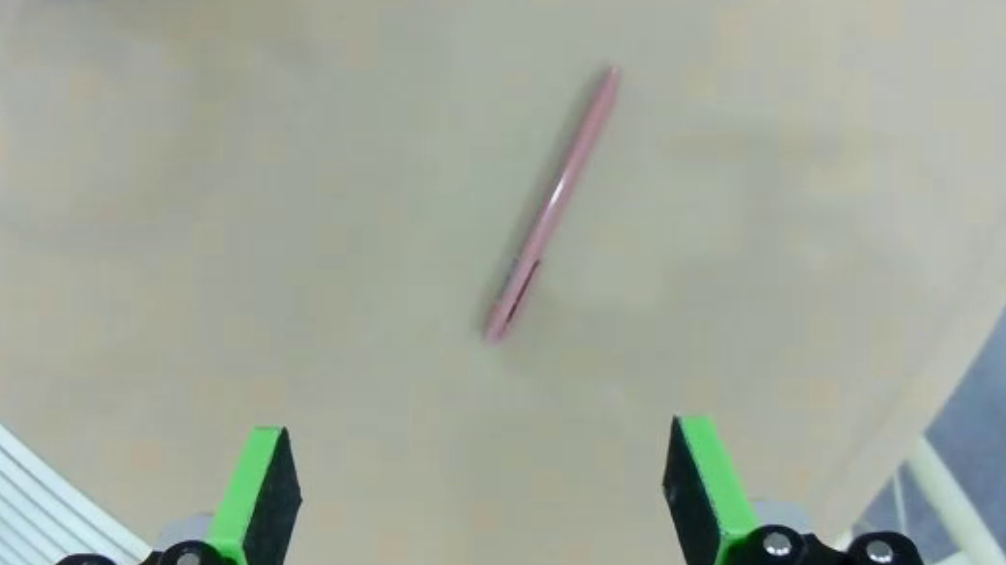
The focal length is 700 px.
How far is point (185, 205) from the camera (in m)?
0.352
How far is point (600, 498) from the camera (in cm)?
35.1
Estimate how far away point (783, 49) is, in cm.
30.3
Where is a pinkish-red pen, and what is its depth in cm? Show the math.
Position in the image: (529, 261)
Edges: (489, 342), (618, 72)
Apparent span = √((618 − 489)² + (342 − 72)²) = 299 px
True span ≈ 14.3 cm
Distance = focal length × true span / apparent span = 700 × 14.3 / 299 = 33.5 cm
